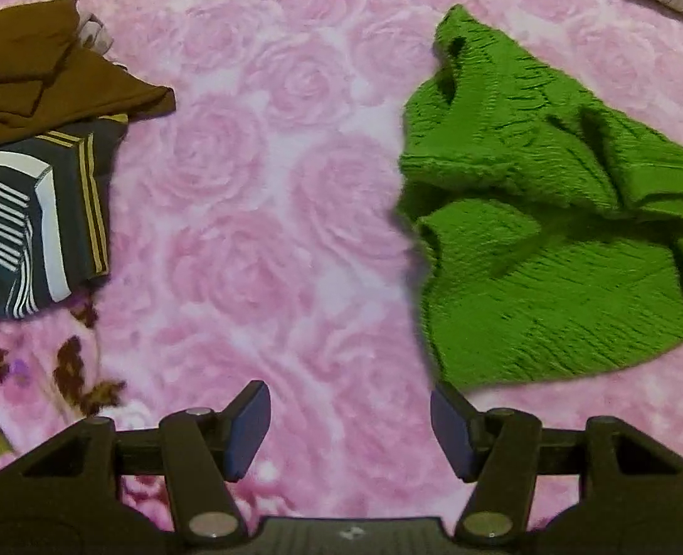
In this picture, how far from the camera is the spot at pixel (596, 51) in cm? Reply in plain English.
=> The spot at pixel (596, 51) has a depth from the camera of 45.7 centimeters.
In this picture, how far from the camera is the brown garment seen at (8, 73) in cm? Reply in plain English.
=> The brown garment seen at (8, 73) has a depth from the camera of 34.0 centimeters.
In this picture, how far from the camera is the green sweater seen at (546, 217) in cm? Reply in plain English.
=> The green sweater seen at (546, 217) has a depth from the camera of 31.6 centimeters.
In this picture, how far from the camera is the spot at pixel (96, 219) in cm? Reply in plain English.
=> The spot at pixel (96, 219) has a depth from the camera of 33.5 centimeters.
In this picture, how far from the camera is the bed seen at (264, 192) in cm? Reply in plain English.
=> The bed seen at (264, 192) has a depth from the camera of 37.0 centimeters.
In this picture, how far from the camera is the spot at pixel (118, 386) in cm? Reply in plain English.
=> The spot at pixel (118, 386) has a depth from the camera of 30.2 centimeters.
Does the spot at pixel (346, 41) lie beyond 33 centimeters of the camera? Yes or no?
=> yes
